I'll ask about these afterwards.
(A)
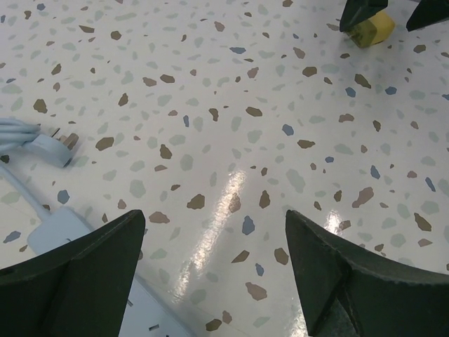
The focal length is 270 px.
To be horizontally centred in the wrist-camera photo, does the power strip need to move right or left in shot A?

right

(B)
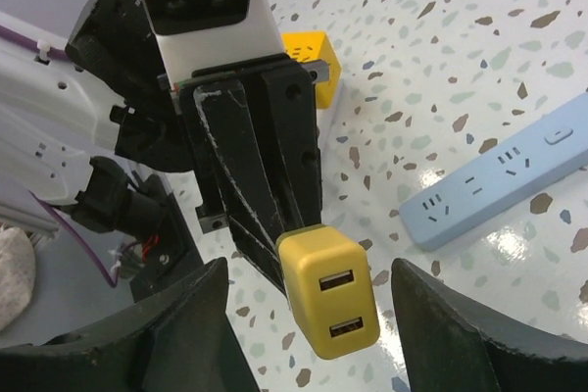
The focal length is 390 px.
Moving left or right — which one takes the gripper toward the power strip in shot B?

right

